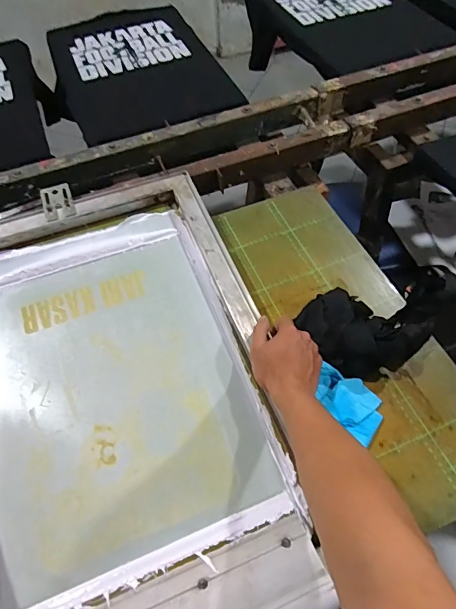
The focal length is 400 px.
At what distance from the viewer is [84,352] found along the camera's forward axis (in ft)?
1.983

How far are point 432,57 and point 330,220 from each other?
1.867 feet

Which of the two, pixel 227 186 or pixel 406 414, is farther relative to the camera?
pixel 227 186

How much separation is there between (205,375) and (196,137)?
54.0cm

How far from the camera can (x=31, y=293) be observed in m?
0.648

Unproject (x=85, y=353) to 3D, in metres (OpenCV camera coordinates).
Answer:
(-0.215, 0.074, 0.604)

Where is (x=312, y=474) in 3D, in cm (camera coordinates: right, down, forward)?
(7.5, 15.1, 35.3)

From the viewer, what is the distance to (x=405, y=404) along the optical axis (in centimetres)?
56.0

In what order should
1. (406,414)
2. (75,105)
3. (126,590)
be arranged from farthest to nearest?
(75,105), (406,414), (126,590)

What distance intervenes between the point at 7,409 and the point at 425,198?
66.81 inches

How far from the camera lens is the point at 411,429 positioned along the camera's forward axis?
54.1cm

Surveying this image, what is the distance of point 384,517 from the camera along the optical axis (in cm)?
27.4

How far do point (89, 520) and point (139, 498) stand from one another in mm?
63

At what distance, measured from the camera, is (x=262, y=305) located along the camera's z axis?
66.5 centimetres

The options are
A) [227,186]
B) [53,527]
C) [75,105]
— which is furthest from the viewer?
[75,105]

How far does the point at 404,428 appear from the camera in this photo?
1.782 feet

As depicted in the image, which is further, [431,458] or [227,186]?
[227,186]

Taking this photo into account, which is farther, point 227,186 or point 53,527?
point 227,186

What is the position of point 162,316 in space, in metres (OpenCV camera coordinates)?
(-0.103, 0.019, 0.629)

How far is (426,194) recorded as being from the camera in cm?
167.5

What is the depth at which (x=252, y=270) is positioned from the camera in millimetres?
700

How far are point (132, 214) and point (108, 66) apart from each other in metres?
0.608

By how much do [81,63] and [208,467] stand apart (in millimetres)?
1107
